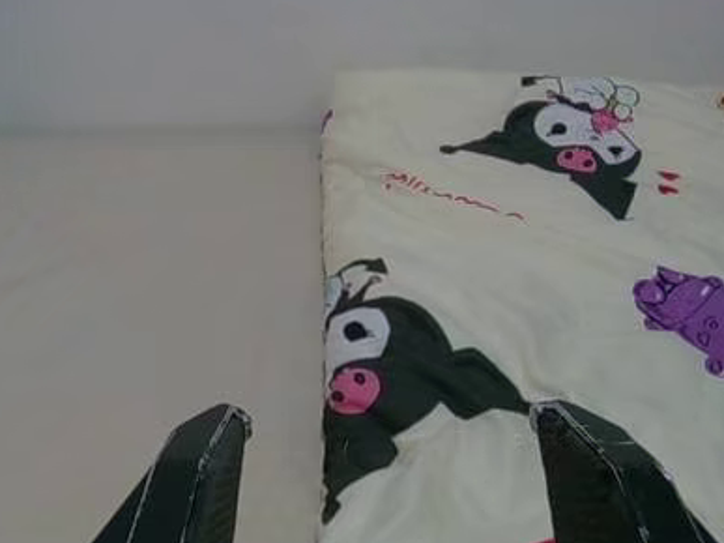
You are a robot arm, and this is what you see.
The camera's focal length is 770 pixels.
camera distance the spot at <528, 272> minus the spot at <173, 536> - 59 cm
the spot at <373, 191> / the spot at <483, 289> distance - 19 cm
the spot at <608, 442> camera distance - 9 cm
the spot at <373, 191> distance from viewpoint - 78 cm
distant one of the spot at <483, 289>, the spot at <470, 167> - the spot at <470, 167>
